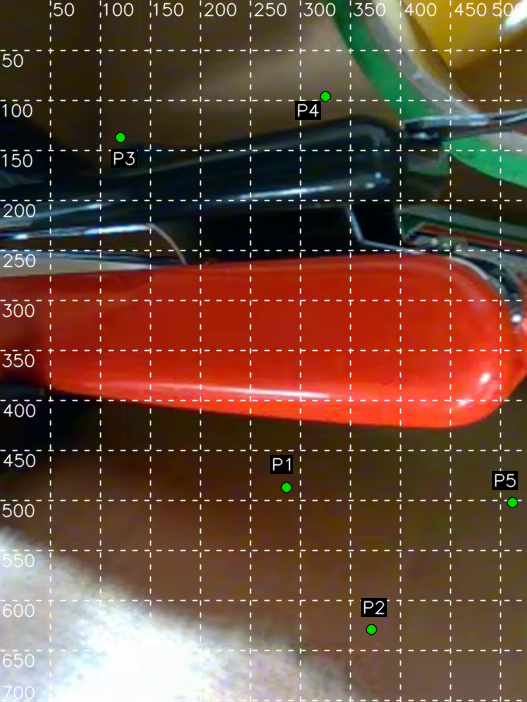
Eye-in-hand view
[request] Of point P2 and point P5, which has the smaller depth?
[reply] point P5
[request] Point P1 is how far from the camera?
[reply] 7.1 in
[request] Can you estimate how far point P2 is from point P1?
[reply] 1.9 in
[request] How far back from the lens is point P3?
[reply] 6.5 in
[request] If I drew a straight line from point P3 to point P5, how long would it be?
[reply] 5.6 in
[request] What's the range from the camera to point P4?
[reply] 5.4 in
